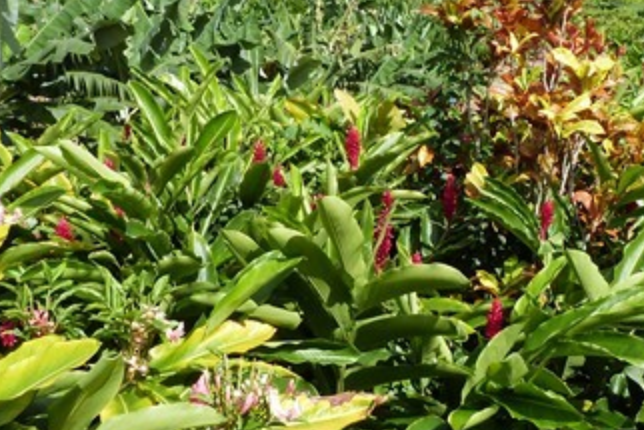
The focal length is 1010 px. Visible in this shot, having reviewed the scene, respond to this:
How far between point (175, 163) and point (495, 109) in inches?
51.6

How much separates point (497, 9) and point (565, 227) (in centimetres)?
80

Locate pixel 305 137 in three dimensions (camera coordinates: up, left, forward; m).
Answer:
(0.27, 0.06, 3.45)

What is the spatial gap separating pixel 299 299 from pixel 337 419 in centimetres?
50

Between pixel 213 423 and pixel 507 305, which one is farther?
pixel 507 305

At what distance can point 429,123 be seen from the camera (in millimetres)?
3842

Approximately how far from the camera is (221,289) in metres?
2.23

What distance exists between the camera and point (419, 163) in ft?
10.8

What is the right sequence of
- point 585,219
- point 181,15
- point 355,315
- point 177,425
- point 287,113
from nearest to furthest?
point 177,425 < point 355,315 < point 585,219 < point 287,113 < point 181,15

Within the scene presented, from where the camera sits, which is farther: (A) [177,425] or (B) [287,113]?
(B) [287,113]

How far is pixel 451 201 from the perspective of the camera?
2959 millimetres

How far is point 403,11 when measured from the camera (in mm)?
14363

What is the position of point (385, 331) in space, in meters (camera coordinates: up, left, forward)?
(-0.24, -0.13, 2.17)

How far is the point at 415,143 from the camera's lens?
334cm

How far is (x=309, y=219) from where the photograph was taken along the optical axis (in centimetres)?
248

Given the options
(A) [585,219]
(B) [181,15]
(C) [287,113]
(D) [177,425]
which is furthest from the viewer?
(B) [181,15]

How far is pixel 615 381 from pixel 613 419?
38cm

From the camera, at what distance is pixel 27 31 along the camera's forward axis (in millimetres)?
4852

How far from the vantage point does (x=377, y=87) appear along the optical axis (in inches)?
235

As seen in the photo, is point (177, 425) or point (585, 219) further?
point (585, 219)

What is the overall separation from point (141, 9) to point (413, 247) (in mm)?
3762

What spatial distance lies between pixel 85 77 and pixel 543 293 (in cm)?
287

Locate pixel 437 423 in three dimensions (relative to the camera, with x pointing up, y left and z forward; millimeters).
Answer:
(-434, -242, 2163)
